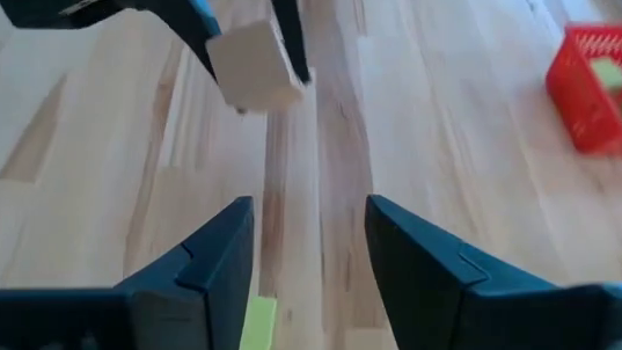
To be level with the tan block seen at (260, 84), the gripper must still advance 6.4 centimetres.
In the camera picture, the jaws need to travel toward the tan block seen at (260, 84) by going up.
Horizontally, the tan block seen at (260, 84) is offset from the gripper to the left.
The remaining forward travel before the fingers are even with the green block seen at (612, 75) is 22.9 centimetres.
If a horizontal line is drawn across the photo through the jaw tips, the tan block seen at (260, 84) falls above it.
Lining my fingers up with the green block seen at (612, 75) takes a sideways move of 28.1 centimetres right.
